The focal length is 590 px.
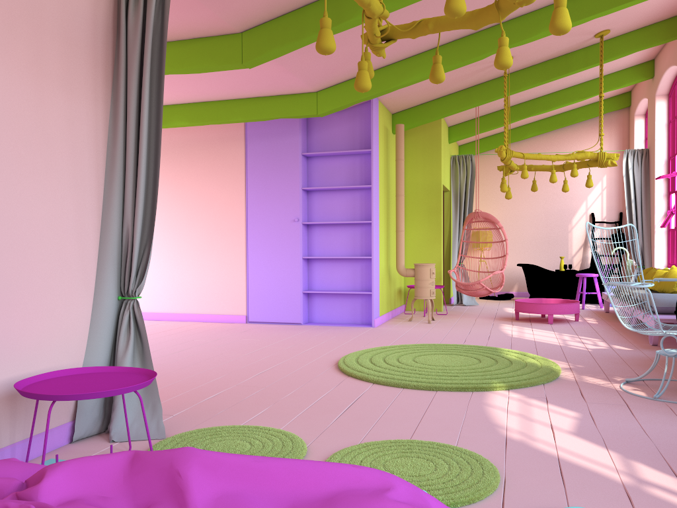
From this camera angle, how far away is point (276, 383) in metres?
4.55

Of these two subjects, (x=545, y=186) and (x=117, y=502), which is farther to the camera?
(x=545, y=186)

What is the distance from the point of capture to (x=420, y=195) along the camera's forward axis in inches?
382

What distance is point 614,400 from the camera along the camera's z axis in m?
3.97

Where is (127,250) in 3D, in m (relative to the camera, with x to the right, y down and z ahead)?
(-1.26, -0.06, 3.50)

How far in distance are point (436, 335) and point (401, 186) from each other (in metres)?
2.39

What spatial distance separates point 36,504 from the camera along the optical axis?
54.4 inches

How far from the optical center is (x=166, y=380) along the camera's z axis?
15.3ft

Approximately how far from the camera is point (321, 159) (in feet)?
26.7

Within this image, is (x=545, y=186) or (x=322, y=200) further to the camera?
(x=545, y=186)

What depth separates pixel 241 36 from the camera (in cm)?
512

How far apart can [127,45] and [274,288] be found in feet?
16.3

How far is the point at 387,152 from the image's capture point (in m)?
8.51

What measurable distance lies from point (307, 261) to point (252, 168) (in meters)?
1.50

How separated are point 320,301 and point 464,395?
13.9 feet

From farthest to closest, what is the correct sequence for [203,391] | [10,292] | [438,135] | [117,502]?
1. [438,135]
2. [203,391]
3. [10,292]
4. [117,502]

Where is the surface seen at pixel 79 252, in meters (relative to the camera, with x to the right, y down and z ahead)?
(-1.43, -0.05, 3.24)

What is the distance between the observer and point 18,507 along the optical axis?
4.29 feet

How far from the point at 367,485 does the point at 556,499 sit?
4.07 ft

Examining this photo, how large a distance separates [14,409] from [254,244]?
17.9 ft

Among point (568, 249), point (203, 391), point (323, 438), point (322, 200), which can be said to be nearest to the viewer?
point (323, 438)

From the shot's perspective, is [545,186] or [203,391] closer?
[203,391]

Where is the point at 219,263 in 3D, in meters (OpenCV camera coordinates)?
(-1.69, 0.04, 8.37)
